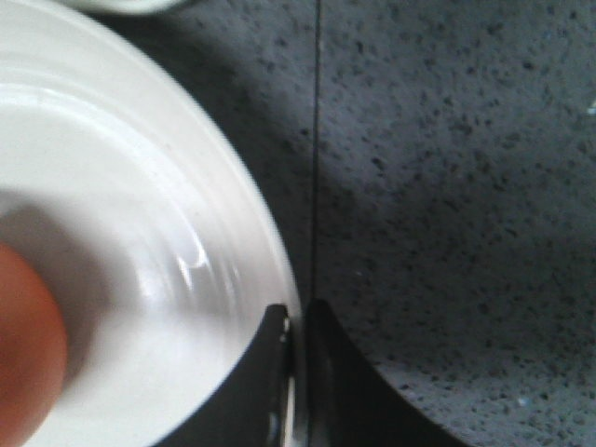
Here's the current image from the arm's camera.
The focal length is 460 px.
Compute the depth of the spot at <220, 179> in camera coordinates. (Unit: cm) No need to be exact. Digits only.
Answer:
14
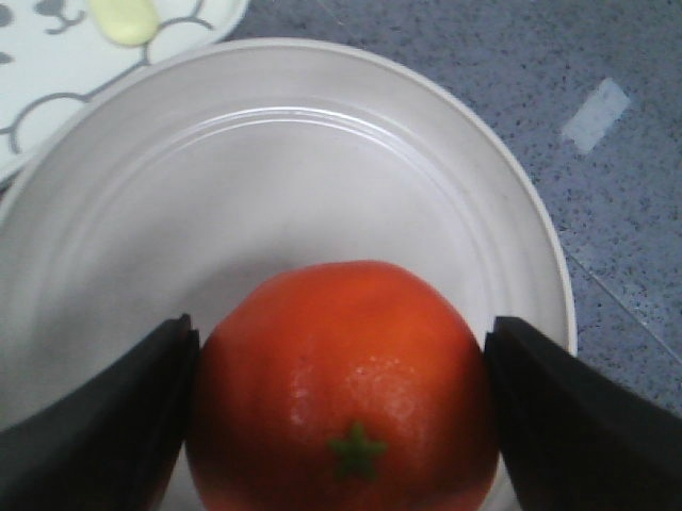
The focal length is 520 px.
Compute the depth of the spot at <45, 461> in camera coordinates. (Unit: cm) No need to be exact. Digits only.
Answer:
6
